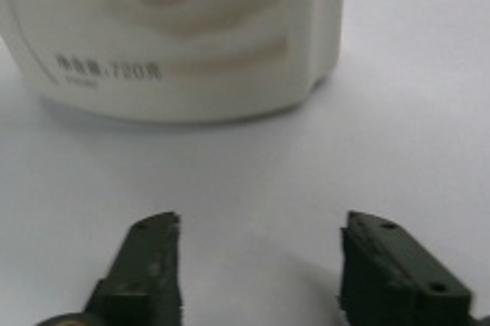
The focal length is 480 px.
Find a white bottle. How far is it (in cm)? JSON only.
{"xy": [176, 36], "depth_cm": 11.6}
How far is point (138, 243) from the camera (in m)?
0.086
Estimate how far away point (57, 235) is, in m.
0.132
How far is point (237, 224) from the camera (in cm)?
12.9
